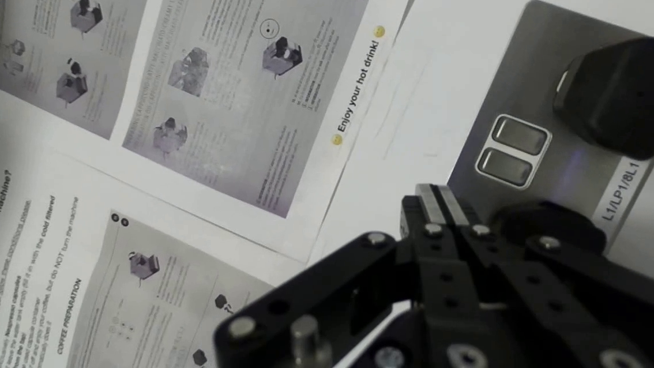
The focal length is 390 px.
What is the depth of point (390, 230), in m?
0.225
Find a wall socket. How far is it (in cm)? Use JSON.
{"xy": [574, 163], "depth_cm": 20.2}
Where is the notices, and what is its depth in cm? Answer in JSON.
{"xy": [258, 96], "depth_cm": 22.9}
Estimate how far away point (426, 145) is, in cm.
21.6
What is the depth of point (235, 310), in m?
0.249
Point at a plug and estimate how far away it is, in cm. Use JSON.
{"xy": [630, 96], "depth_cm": 17.0}
